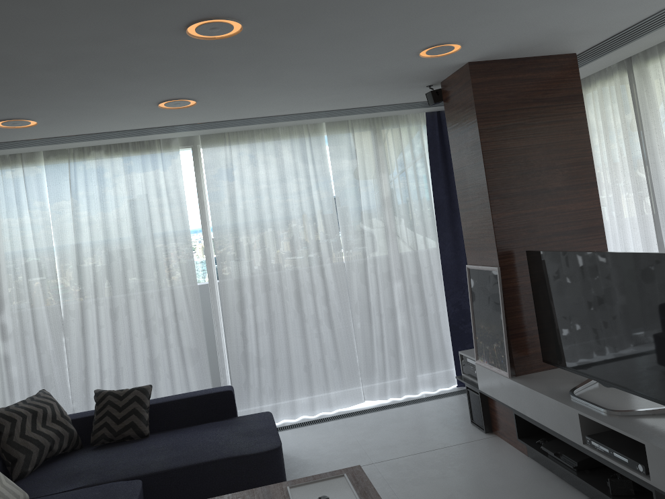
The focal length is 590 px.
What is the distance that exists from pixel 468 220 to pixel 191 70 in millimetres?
2145

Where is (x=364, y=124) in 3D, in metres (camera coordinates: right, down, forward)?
(0.30, -1.15, 5.42)

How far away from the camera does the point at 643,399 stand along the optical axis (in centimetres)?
313

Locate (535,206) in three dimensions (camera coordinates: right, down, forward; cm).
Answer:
(133, -29, 388)

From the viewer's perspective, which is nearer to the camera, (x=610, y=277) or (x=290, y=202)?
(x=610, y=277)

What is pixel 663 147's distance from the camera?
4275 mm

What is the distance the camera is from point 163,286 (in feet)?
16.8

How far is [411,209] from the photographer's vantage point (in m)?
5.43

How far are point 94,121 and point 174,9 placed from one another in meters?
1.99

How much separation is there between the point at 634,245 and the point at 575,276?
1.82 meters

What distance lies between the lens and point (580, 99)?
155 inches

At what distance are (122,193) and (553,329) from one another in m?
3.59

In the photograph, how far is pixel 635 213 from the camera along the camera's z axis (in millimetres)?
4716

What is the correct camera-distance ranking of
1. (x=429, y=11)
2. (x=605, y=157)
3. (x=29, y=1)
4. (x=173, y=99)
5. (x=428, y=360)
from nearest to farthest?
1. (x=29, y=1)
2. (x=429, y=11)
3. (x=173, y=99)
4. (x=605, y=157)
5. (x=428, y=360)

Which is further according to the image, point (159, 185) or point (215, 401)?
point (159, 185)

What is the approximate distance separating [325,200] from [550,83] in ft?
7.23

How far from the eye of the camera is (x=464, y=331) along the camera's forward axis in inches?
218

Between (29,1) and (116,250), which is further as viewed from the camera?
(116,250)

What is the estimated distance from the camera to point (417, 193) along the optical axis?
5.49 metres

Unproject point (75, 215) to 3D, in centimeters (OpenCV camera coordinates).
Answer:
(-213, -28, 492)

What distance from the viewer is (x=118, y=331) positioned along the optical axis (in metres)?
5.04

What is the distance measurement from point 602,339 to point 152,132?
350cm

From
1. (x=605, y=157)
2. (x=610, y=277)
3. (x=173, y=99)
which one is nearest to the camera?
(x=610, y=277)
